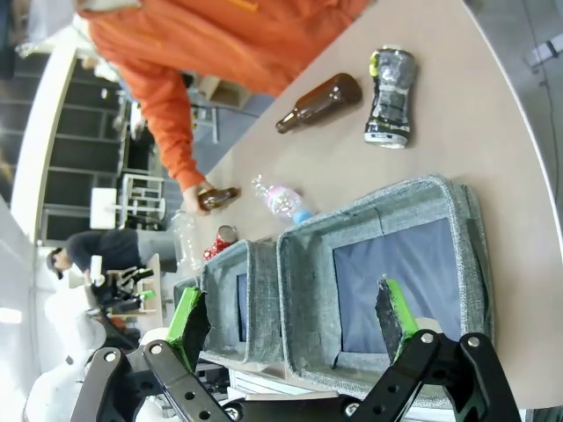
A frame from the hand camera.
Measured from the camera, the brown bottle at (339,92) is 0.447 meters away.
The real-world width of the brown bottle at (339,92) is close to 0.047 meters.
